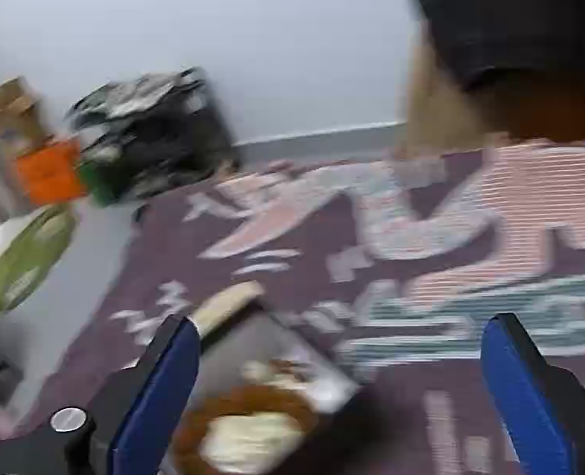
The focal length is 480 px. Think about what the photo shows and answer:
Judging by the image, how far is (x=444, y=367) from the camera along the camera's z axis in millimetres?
289

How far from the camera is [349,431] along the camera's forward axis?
0.797ft

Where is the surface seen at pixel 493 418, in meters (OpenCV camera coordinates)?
(0.114, 0.108, 0.251)

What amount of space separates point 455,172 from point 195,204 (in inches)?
10.44

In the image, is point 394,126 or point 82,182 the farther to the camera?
point 82,182

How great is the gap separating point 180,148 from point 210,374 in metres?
1.659

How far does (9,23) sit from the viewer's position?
1.889 m

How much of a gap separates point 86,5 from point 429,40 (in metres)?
1.758

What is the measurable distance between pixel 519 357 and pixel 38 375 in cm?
176.9

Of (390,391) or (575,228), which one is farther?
(575,228)

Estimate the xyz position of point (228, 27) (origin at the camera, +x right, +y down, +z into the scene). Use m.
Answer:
(-0.253, -0.775, 1.677)

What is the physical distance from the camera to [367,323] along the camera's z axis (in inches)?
13.29

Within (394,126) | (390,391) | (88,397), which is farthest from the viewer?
(394,126)

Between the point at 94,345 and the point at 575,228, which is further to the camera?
the point at 94,345

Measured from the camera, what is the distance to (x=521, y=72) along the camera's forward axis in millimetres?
503

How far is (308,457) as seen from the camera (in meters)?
0.229

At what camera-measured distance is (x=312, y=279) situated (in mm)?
388

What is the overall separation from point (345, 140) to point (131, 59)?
978 millimetres

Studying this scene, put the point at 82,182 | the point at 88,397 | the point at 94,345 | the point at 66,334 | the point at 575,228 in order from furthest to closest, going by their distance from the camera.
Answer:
the point at 82,182 → the point at 66,334 → the point at 94,345 → the point at 88,397 → the point at 575,228

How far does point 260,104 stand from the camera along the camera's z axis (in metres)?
1.883

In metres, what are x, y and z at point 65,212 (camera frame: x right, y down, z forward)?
(-1.203, -0.112, 2.359)

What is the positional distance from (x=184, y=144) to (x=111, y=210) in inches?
23.75

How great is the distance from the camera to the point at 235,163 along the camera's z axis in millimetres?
2066
